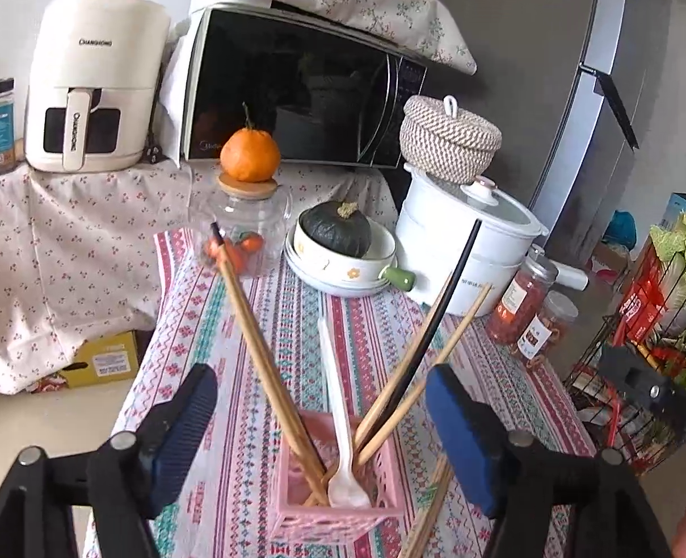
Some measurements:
Compare the depth of the point at (329, 15) and the point at (537, 204); which is closer to the camera?

The point at (329, 15)

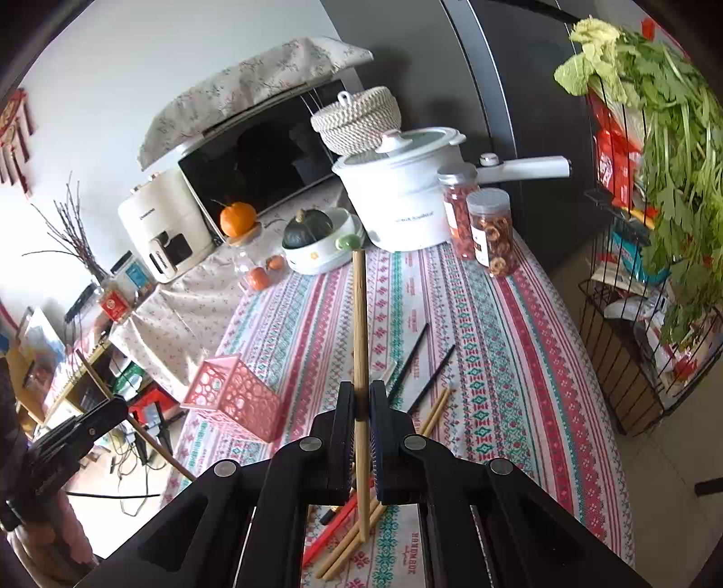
Compare the depth of the point at (562, 420) and the point at (583, 358); which is closer to the camera?

The point at (562, 420)

